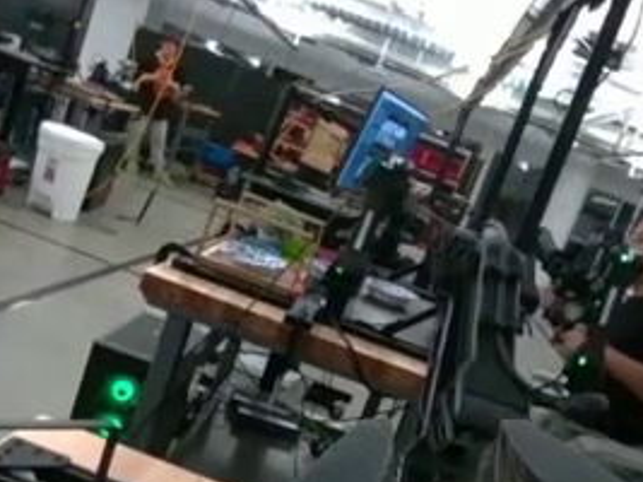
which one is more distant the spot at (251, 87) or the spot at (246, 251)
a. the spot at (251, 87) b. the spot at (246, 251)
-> a
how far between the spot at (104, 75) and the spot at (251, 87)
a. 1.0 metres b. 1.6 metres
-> a
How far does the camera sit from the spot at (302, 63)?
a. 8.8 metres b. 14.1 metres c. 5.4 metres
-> c
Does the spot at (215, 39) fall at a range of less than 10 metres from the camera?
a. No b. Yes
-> b
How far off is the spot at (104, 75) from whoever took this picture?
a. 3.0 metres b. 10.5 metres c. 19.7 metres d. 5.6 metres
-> d
